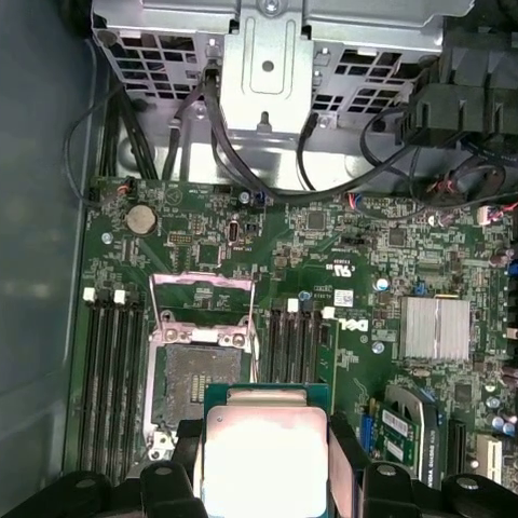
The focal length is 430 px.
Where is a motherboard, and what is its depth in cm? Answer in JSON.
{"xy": [383, 310], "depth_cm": 29.9}
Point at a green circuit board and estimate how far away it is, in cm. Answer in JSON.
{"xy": [325, 258], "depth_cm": 30.2}
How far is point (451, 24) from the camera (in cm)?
22.8
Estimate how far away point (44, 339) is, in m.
0.256
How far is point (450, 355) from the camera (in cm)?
28.8
